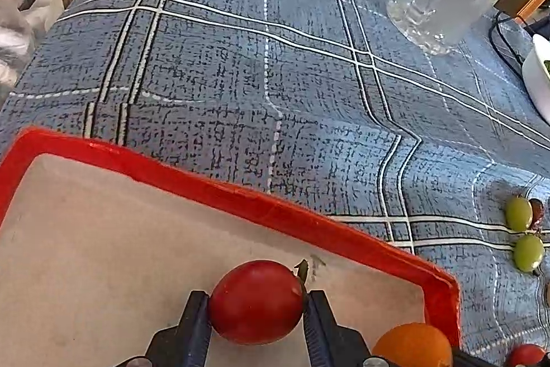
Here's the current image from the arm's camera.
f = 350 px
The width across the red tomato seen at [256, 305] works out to 3.2 cm.
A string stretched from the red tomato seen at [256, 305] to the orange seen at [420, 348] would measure 6.4 cm.
